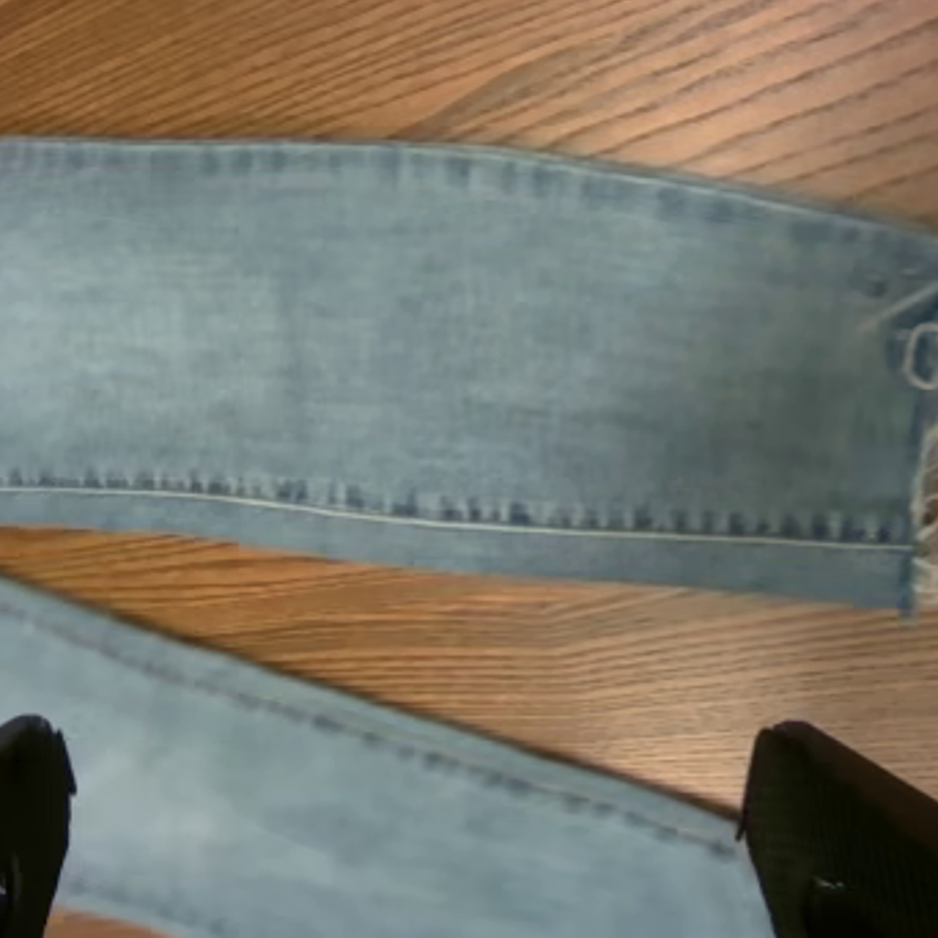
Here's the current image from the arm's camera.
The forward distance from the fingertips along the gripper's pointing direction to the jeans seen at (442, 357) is 24.7 cm.
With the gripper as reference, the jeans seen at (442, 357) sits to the right.
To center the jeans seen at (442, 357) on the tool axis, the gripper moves 1.2 cm right and 4.0 cm down.
